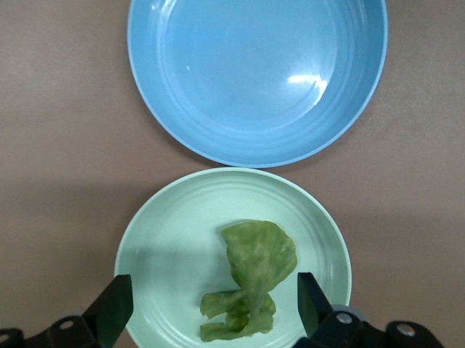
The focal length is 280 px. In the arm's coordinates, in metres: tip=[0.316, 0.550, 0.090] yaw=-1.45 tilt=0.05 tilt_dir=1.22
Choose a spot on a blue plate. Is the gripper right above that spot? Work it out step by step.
Blue plate: at (256, 83)
Going straight down, the gripper lands at: (223, 241)
Offset right in the picture ≈ 0.028 m
Offset up in the picture ≈ 0.130 m
Picture right, in the arm's axes = (cos(yaw), sin(yaw)) = (cos(-1.45), sin(-1.45)) = (0.121, -0.993)
Picture up, in the arm's axes = (-sin(yaw), cos(yaw)) = (0.993, 0.121)
Move = offset right × picture right + offset up × picture up = 0.028 × (0.121, -0.993) + 0.130 × (0.993, 0.121) = (0.132, -0.012) m
Target = tip + move = (0.316, 0.550) + (0.132, -0.012) = (0.448, 0.538) m
Length of the move = √(0.132² + (-0.012)²) = 0.133 m
Lined up (within 0.02 m)? 0.133 ≥ 0.02, so no
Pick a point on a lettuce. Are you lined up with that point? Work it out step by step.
Lettuce: at (260, 250)
Going straight down, the gripper lands at: (223, 241)
Offset right in the picture ≈ 0.030 m
Offset up in the picture ≈ -0.004 m
Picture right, in the arm's axes = (cos(yaw), sin(yaw)) = (cos(-1.45), sin(-1.45)) = (0.121, -0.993)
Picture up, in the arm's axes = (-sin(yaw), cos(yaw)) = (0.993, 0.121)
Move = offset right × picture right + offset up × picture up = 0.030 × (0.121, -0.993) + (-0.004) × (0.993, 0.121) = (0.000, -0.030) m
Target = tip + move = (0.316, 0.550) + (0.000, -0.030) = (0.316, 0.520) m
Length of the move = √(0.000² + (-0.030)²) = 0.030 m
Lined up (within 0.02 m)? 0.030 ≥ 0.02, so no
